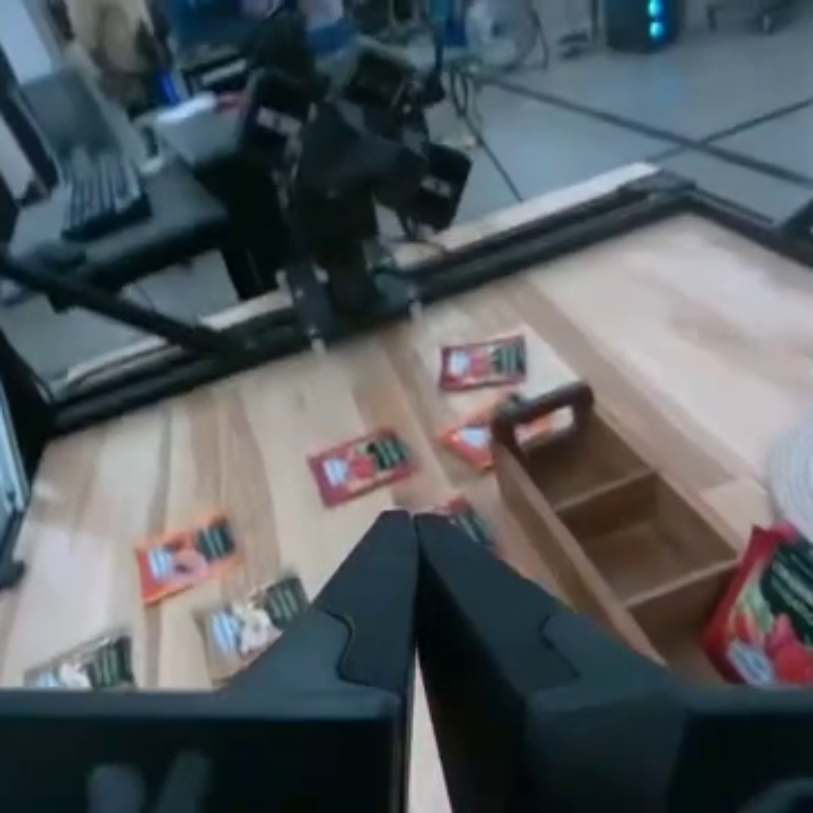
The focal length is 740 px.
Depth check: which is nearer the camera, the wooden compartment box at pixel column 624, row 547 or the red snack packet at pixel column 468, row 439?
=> The wooden compartment box.
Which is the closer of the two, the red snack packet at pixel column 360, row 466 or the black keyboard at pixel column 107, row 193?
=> The red snack packet.
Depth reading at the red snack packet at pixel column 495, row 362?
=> Around 64.4 cm.
